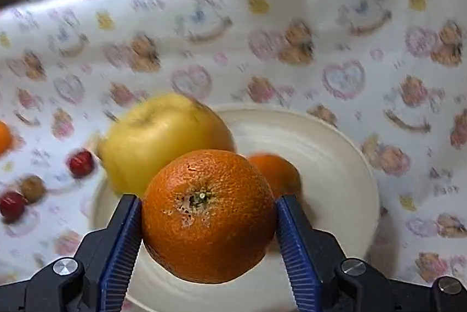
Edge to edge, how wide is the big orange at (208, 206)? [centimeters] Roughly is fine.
5
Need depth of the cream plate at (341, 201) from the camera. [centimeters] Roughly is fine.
21
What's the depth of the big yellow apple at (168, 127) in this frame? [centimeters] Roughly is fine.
20
